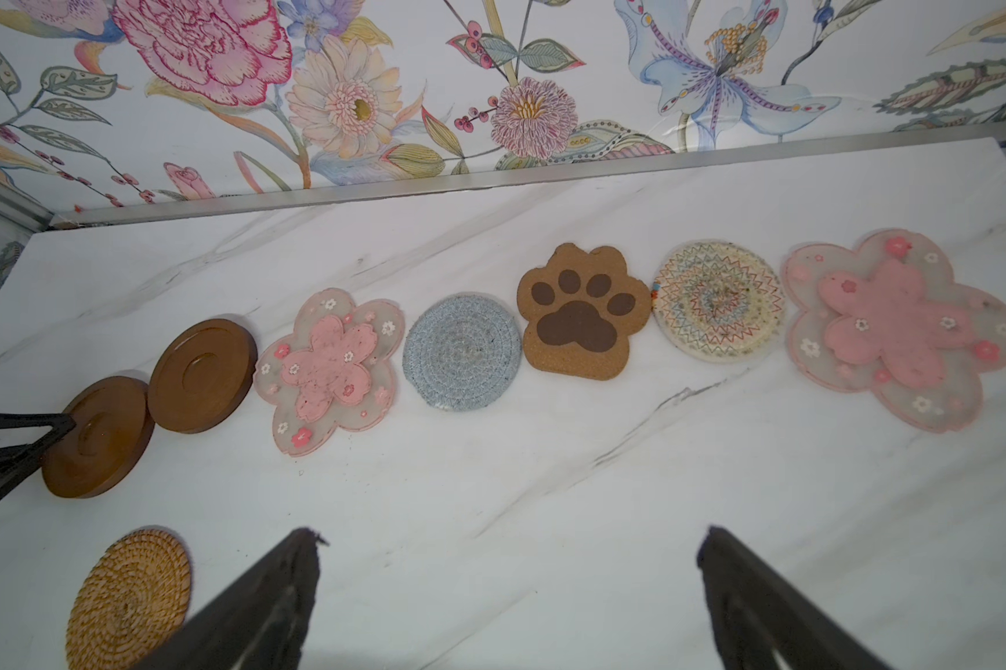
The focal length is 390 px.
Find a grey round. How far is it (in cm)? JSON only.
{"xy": [463, 352], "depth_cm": 34.9}
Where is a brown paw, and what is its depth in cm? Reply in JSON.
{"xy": [583, 313], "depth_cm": 34.3}
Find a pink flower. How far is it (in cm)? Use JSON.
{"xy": [329, 370], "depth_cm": 36.9}
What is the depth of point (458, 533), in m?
0.298
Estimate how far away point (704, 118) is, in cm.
40.0
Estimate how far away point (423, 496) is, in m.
0.312
